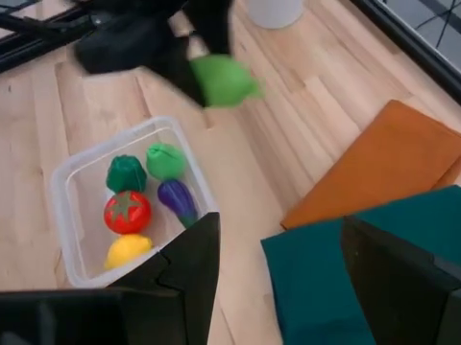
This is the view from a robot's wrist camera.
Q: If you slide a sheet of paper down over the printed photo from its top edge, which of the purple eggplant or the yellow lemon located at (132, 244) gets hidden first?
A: the purple eggplant
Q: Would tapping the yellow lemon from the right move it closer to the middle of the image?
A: no
